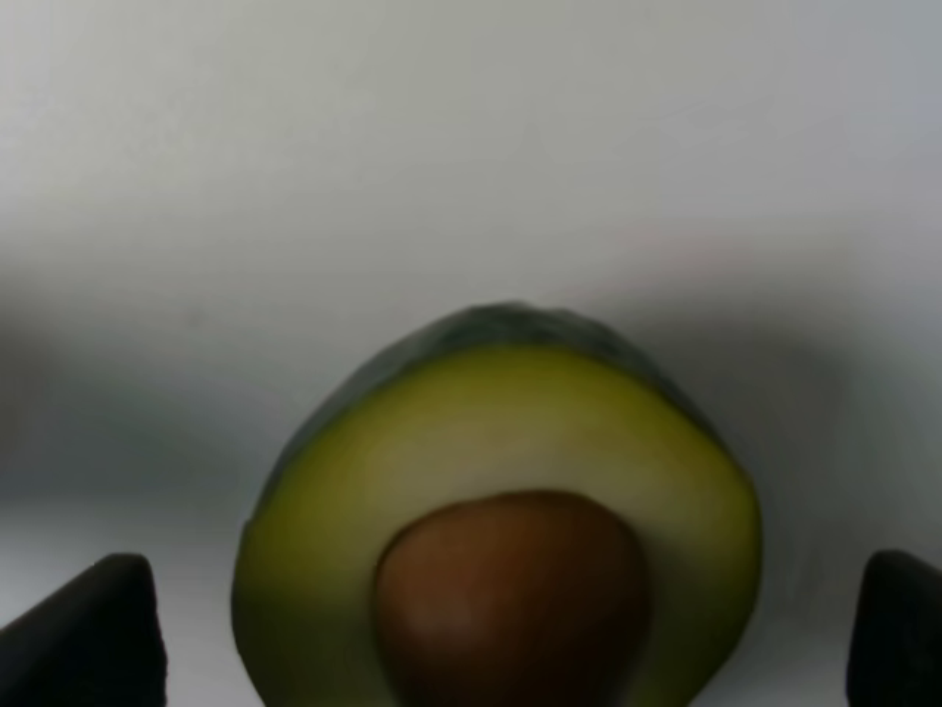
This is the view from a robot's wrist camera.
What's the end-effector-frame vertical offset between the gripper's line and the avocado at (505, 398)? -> up 0.029 metres
